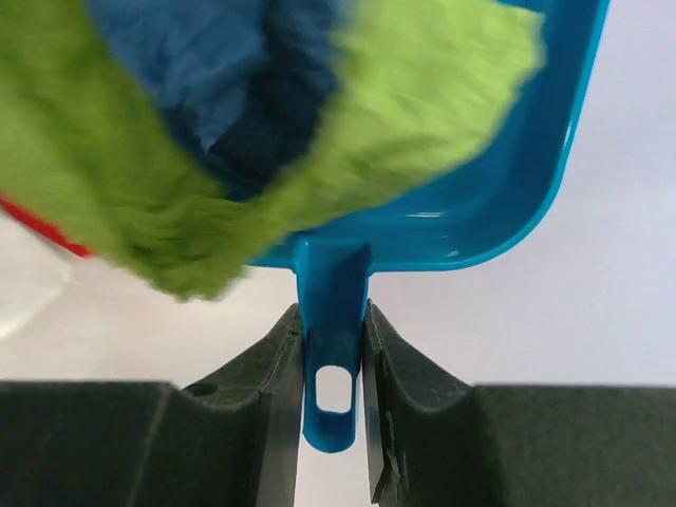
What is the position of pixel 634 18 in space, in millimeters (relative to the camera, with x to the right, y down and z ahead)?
(170, -138, 236)

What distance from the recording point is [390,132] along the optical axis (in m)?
0.11

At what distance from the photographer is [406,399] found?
65 millimetres

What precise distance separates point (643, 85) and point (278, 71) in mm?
234

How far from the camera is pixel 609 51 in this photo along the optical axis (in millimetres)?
244

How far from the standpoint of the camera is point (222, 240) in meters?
0.12

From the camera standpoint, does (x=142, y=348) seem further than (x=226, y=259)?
Yes

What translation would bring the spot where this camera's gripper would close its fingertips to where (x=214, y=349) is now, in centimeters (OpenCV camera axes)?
(-7.7, 3.9, 11.5)

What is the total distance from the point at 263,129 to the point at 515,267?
22.4cm

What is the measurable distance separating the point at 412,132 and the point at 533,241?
20.6 centimetres

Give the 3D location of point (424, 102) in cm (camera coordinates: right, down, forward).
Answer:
(2.2, -4.0, 10.7)

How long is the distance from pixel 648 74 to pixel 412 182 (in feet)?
0.71

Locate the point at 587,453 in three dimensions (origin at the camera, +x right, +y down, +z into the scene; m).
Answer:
(0.019, 0.015, 0.031)

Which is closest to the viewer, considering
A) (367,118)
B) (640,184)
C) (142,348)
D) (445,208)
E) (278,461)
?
(278,461)

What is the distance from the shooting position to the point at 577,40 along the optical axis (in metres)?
0.10

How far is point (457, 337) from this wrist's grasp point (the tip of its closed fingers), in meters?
0.19

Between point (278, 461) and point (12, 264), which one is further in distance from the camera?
point (12, 264)

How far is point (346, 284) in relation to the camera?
12.3 cm

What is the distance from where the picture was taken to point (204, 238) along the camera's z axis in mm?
120

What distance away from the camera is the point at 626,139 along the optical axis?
245mm

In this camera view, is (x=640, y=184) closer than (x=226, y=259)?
No

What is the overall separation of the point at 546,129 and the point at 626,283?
195mm

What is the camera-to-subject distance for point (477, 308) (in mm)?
303

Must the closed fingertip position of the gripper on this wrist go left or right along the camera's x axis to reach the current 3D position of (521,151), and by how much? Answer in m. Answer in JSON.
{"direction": "right", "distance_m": 0.054}

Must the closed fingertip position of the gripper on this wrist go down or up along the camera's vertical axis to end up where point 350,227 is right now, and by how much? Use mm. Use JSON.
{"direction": "up", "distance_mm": 28}

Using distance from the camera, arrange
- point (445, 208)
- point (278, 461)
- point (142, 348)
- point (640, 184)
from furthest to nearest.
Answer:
point (142, 348)
point (640, 184)
point (445, 208)
point (278, 461)
